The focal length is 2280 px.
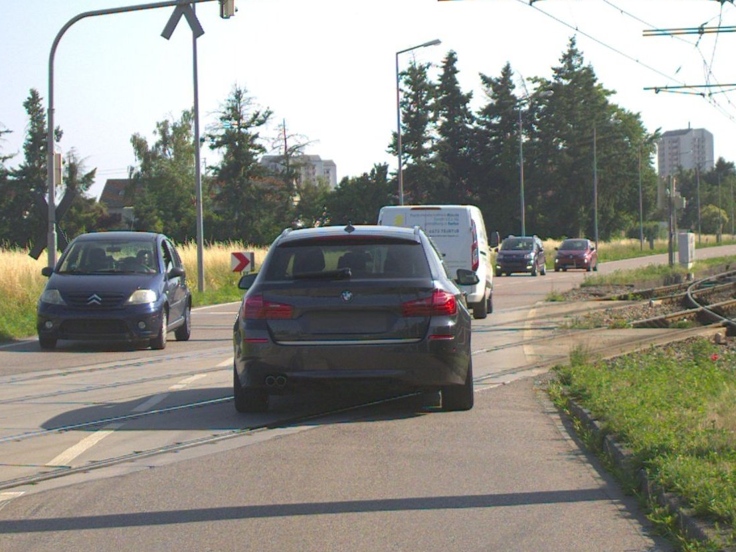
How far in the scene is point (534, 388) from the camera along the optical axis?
67.4ft

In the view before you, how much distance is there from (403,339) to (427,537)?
5918 millimetres

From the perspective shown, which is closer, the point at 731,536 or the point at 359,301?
the point at 731,536

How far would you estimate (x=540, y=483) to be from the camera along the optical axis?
506 inches

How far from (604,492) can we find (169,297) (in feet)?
57.8

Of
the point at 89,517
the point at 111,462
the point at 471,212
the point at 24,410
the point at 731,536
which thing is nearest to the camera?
the point at 731,536

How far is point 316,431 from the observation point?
1590 centimetres

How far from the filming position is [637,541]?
10550mm

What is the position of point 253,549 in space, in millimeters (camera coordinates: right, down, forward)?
(-517, 1227, 10298)

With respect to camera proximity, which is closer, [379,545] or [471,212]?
[379,545]

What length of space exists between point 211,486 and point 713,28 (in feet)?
183

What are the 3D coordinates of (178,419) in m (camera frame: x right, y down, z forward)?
(-1.43, 1.08, 17.14)

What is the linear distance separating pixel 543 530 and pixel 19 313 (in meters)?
26.7

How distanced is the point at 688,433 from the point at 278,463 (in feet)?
8.11

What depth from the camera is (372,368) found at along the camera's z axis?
16404 millimetres

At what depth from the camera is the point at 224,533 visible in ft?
35.3

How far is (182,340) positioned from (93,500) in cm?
1817

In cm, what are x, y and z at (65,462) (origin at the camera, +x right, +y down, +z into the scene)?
(-186, 114, 1397)

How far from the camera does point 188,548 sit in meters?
10.2

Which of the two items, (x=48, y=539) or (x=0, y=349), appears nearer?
(x=48, y=539)

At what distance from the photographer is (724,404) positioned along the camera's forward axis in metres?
15.2

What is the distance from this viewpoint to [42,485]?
41.4ft

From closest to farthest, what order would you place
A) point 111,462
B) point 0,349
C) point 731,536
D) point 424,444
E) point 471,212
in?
point 731,536 < point 111,462 < point 424,444 < point 0,349 < point 471,212
